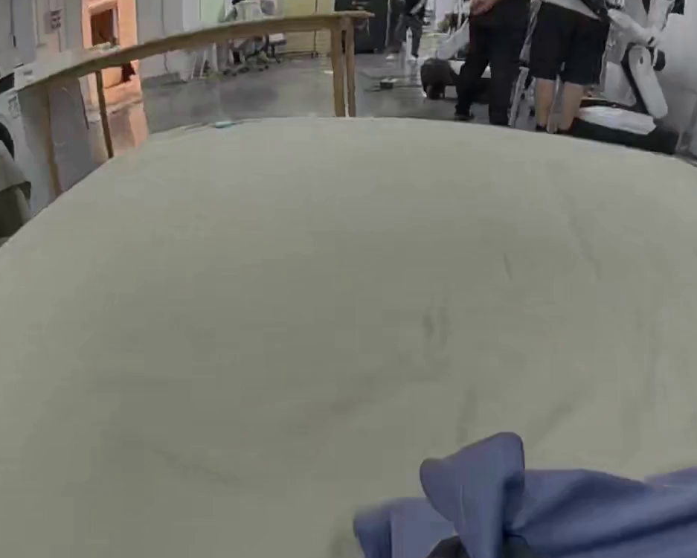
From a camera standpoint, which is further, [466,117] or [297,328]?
[466,117]

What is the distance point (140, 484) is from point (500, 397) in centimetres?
25.8

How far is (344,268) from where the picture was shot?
0.438 m

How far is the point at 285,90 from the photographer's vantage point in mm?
4596

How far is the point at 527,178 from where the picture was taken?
65.7cm

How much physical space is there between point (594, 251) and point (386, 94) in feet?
12.612

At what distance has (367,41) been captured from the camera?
7.015 meters

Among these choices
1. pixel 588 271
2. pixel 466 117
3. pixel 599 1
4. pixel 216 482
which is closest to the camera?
pixel 216 482

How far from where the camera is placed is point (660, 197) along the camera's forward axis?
2.022 ft

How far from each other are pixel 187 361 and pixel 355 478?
0.597 feet

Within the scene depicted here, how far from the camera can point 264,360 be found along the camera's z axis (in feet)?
1.094

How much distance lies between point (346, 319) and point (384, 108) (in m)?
3.351

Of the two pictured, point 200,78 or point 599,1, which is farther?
point 200,78

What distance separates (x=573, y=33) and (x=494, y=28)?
458 mm

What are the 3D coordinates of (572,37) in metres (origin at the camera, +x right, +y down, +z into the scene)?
(1.143, -1.463, 1.982)

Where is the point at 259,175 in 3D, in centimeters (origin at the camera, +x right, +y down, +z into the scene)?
(-15.4, -17.4, 71.4)

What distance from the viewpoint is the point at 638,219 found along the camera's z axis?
1.746 ft

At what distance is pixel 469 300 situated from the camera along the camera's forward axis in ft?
1.231

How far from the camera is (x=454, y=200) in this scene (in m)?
0.577

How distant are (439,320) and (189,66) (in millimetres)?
7041

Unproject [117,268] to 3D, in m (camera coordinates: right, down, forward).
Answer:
(-0.295, -0.024, 0.502)

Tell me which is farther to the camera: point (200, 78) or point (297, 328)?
point (200, 78)

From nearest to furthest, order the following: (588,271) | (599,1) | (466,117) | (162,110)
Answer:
(588,271)
(599,1)
(466,117)
(162,110)
